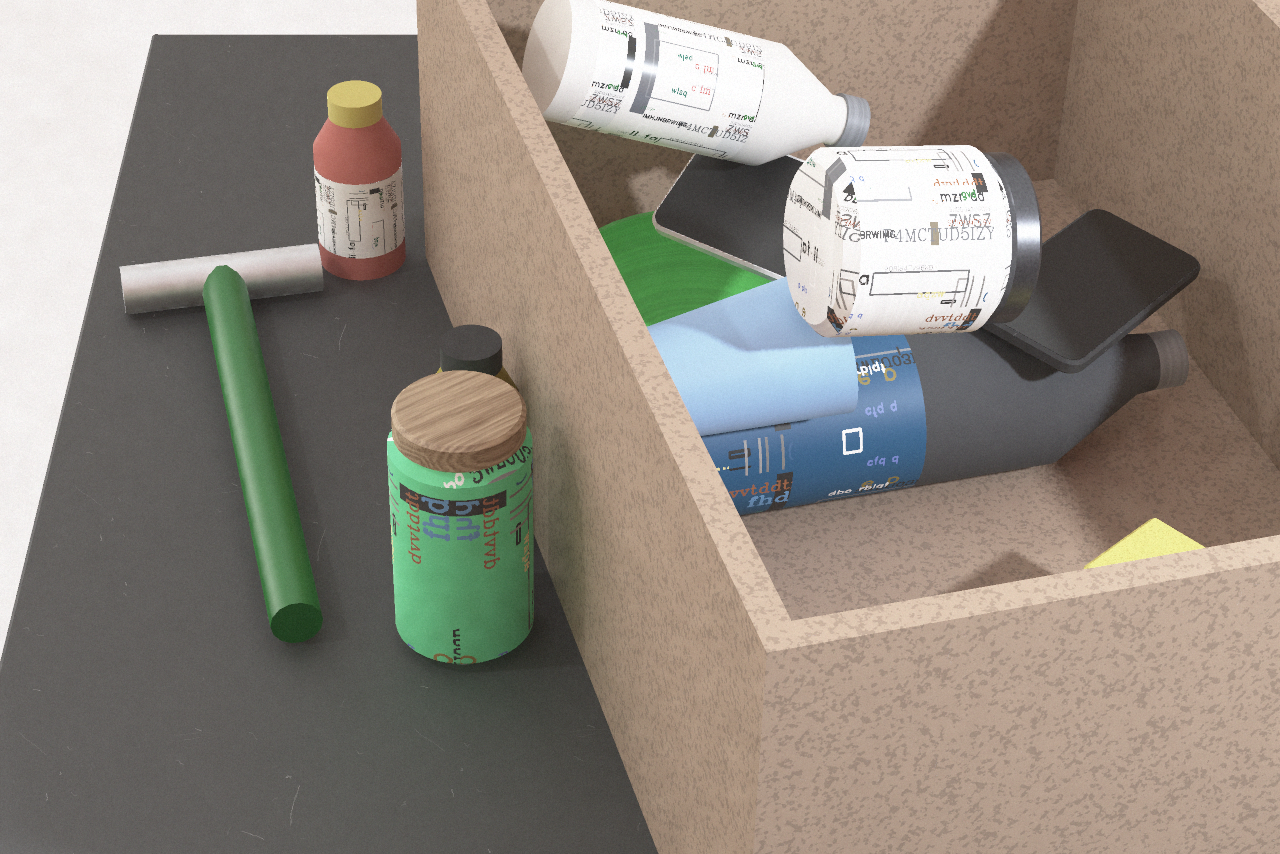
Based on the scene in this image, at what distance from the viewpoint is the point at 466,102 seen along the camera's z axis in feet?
4.215

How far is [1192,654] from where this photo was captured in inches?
37.57

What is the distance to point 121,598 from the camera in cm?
124.0

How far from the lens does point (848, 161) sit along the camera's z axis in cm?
112.3

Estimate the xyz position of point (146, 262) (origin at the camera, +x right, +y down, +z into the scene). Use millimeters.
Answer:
(-283, -94, 1472)

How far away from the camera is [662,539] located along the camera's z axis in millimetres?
1017

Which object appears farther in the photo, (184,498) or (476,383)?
(184,498)

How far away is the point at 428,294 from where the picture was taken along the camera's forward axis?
4.762ft

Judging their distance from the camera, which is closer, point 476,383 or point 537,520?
point 476,383

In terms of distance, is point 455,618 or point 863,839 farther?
point 455,618

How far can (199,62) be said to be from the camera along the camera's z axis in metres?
1.657

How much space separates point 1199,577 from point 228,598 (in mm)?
509

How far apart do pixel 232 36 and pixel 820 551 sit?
2.072 feet

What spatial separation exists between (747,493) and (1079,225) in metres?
0.244

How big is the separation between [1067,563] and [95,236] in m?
1.886

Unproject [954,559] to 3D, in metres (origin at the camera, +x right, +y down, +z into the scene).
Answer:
(0.156, 0.066, 1.271)

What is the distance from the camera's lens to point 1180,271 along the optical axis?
1327 mm

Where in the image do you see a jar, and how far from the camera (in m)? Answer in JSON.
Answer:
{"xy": [461, 516], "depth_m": 1.145}
